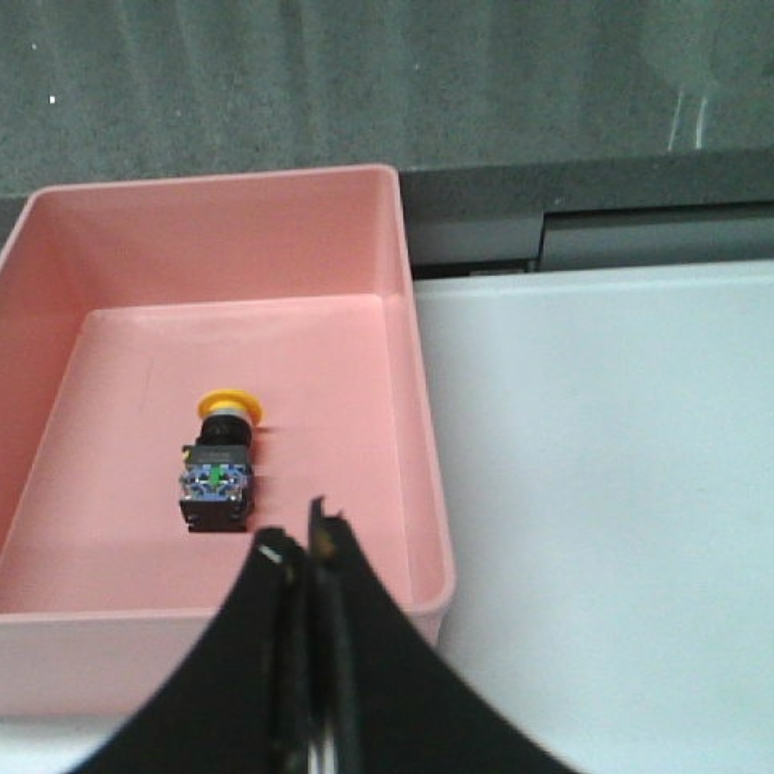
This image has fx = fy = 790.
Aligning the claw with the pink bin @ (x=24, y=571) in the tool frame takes 14.6cm to the left and 18.0cm down.
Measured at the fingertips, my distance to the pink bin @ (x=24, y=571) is 34.9cm.
